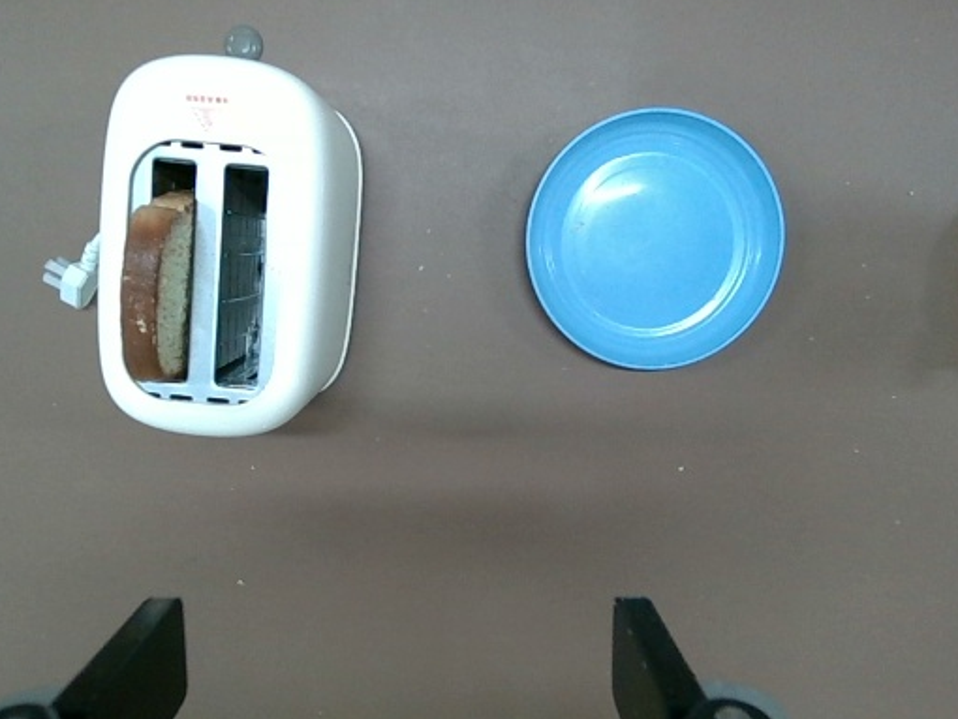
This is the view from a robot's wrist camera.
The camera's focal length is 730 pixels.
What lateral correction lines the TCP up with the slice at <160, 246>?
left: 5.5 in

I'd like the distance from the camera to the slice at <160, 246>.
14.8 in

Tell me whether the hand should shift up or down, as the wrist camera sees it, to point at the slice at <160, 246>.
up

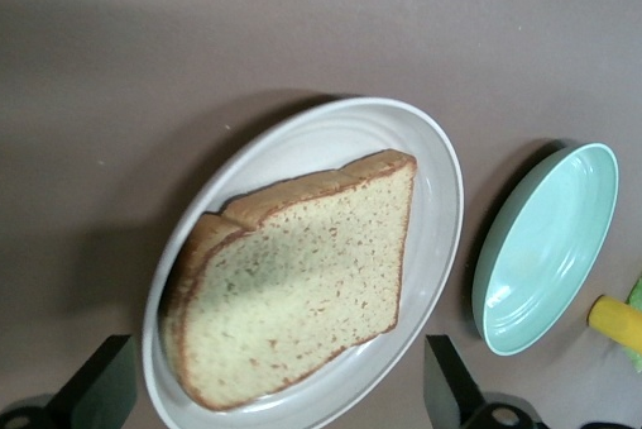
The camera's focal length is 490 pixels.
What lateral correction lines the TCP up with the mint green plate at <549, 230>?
right: 8.9 in

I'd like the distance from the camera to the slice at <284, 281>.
9.0 in

